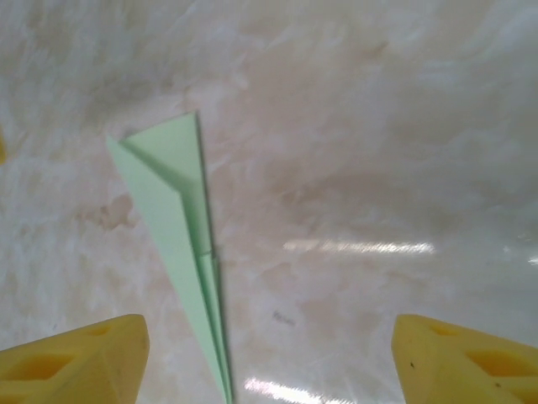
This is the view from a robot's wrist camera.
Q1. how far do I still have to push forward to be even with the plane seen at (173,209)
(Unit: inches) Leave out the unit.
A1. 6

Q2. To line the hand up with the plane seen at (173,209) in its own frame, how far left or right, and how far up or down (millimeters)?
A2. 67 left / 32 down

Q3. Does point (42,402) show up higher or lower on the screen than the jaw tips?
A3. lower

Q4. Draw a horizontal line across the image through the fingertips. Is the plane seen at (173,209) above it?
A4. yes

